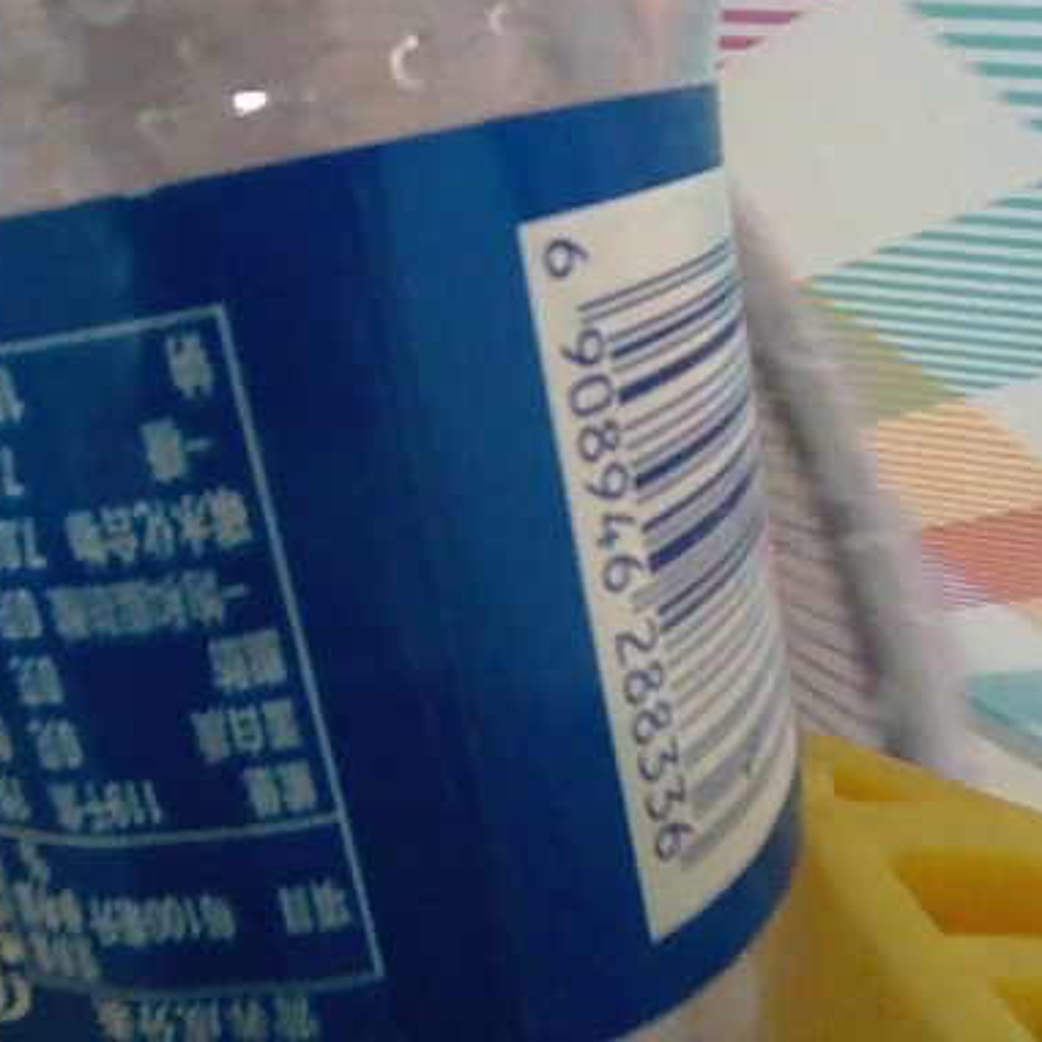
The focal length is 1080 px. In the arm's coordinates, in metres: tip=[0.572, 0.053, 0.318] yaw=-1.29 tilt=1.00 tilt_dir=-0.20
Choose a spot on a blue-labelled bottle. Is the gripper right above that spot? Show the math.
Blue-labelled bottle: at (302, 551)
Going straight down, the gripper lands at: (433, 795)
Offset right in the picture ≈ -0.032 m
Offset up in the picture ≈ 0.010 m
Picture right, in the arm's axes = (cos(yaw), sin(yaw)) = (cos(-1.29), sin(-1.29)) = (0.277, -0.961)
Picture up, in the arm's axes = (-sin(yaw), cos(yaw)) = (0.961, 0.277)
Move = offset right * picture right + offset up * picture up = -0.032 * (0.277, -0.961) + 0.010 * (0.961, 0.277) = (0.001, 0.034) m
Target = tip + move = (0.572, 0.053) + (0.001, 0.034) = (0.573, 0.087) m
Distance to move = sqrt(0.001^2 + 0.034^2) = 0.034 m
Lined up (within 0.02 m)? 0.034 >= 0.02, so no
